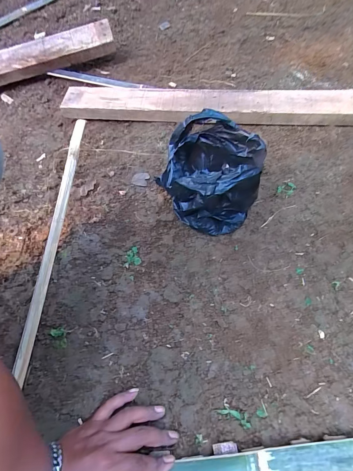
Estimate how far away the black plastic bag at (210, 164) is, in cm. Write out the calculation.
Edges: (235, 123), (184, 224)
Actual size ≈ 19.9 cm
Size in pixels = √((235 − 184)² + (224 − 123)²) = 113 px
Focal length ≈ 270 px
Distance = focal length × actual size / size in pixels = 270 × 19.9 / 113 = 47.5 cm
